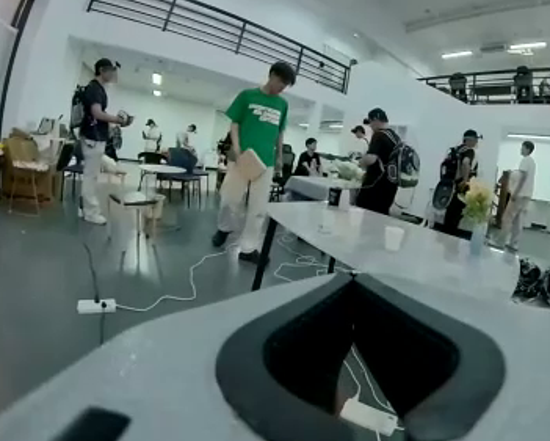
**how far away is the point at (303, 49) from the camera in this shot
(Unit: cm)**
466 cm.

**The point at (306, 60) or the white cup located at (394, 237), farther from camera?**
The point at (306, 60).

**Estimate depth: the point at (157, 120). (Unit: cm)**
547 cm.

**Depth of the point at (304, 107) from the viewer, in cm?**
560 cm.

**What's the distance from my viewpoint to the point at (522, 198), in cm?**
227 cm.

